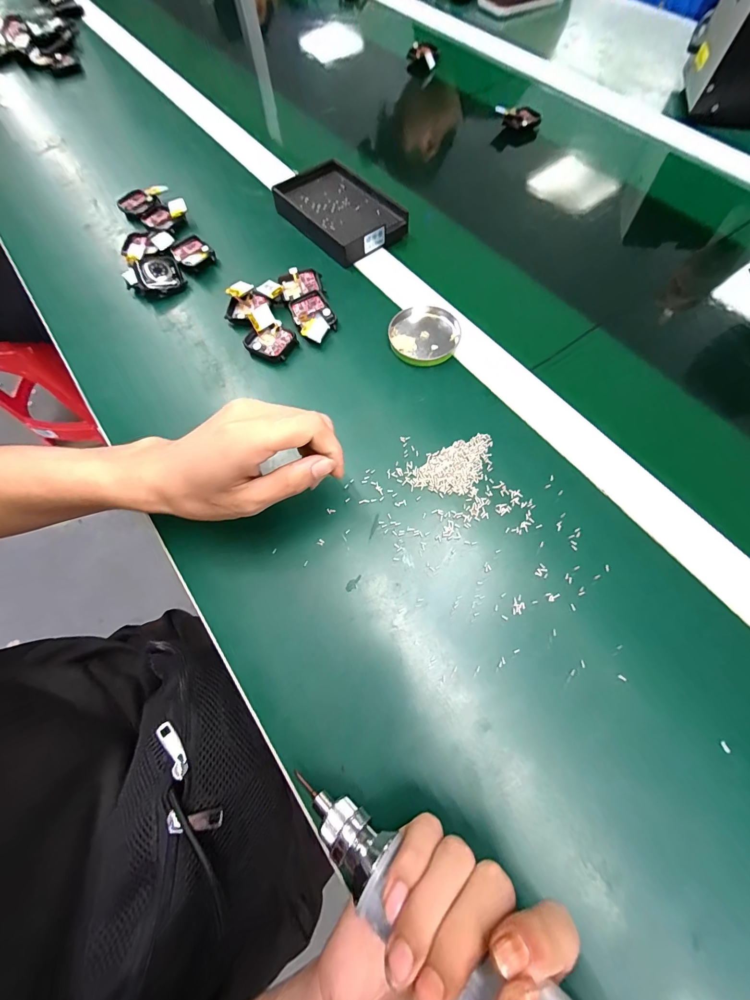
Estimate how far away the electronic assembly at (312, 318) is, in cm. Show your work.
Edges: (295, 300), (321, 343)
Physical size ≈ 4.8 cm
Size in the image = √((321 - 295)² + (343 - 300)²) = 50 px
Focal length ≈ 370 px
Distance = focal length · physical size / size in the image = 370 · 4.8 / 50 = 35.5 cm
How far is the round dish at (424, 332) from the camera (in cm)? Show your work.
Edges: (387, 333), (461, 333)
Physical size ≈ 6.9 cm
Size in the image = 461 - 387 = 74 px
Distance = focal length · physical size / size in the image = 370 · 6.9 / 74 = 34.5 cm
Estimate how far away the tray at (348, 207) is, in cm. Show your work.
Edges: (298, 173), (386, 247)
Physical size ≈ 12.9 cm
Size in the image = √((386 - 298)² + (247 - 173)²) = 115 px
Distance = focal length · physical size / size in the image = 370 · 12.9 / 115 = 41.5 cm
